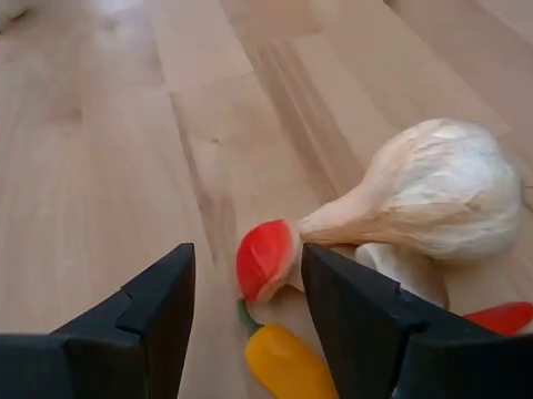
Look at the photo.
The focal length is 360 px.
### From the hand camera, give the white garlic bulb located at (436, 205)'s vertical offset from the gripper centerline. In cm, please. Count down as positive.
-2.1

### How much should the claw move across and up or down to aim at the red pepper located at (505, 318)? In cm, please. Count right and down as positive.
(7.6, 1.3)

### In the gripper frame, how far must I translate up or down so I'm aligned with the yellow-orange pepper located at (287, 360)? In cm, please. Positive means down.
2.2

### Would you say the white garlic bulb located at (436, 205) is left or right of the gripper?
right

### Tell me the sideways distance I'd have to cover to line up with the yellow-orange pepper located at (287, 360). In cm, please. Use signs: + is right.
1.0

